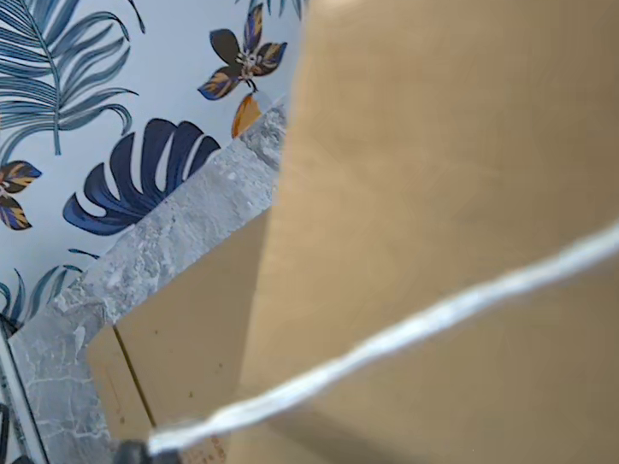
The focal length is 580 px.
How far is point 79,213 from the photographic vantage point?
2.146 ft

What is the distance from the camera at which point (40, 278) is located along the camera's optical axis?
65.4 centimetres

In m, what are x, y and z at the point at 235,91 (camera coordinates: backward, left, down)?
(-0.733, 0.098, -0.170)

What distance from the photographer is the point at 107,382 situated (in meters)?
0.52

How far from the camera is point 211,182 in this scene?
662mm

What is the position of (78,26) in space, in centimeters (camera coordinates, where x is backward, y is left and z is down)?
(-56.3, 24.8, -20.7)

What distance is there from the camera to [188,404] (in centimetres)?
48.7

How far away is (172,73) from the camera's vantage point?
26.05 inches

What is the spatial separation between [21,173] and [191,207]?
0.644ft

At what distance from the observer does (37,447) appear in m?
0.51

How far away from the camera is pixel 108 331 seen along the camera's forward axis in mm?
558

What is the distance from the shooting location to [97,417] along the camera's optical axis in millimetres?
508

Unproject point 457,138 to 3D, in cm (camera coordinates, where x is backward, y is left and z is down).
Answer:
(-6.5, -1.4, -0.9)

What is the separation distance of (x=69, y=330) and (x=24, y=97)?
239 millimetres
